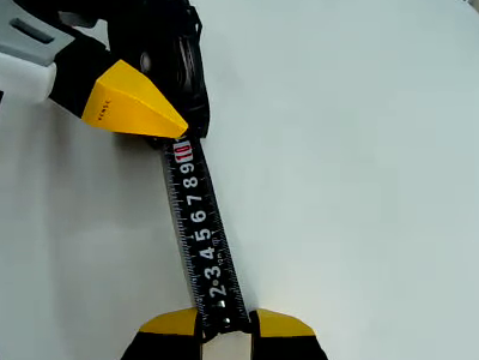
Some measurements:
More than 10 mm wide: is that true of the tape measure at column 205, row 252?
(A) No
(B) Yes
B

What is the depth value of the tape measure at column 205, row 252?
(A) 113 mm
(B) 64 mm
A

